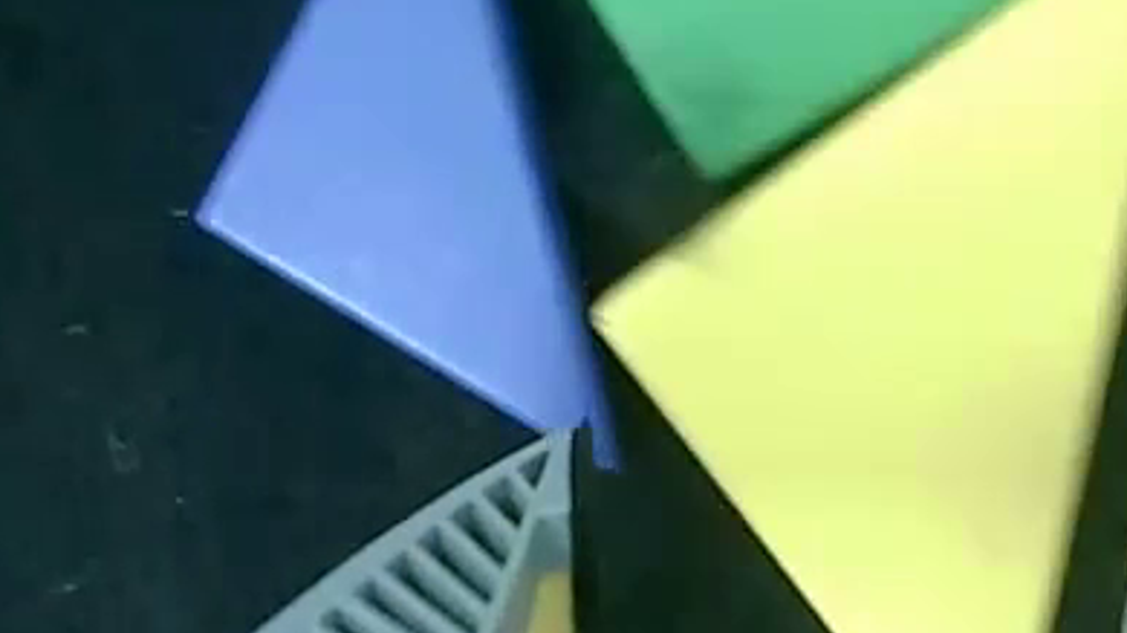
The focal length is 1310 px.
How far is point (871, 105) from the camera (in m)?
0.119
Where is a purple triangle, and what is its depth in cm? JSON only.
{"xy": [380, 180], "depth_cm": 12.2}
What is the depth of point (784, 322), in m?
0.124
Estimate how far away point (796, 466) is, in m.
0.127
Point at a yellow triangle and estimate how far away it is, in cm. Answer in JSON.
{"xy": [874, 345], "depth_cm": 12.4}
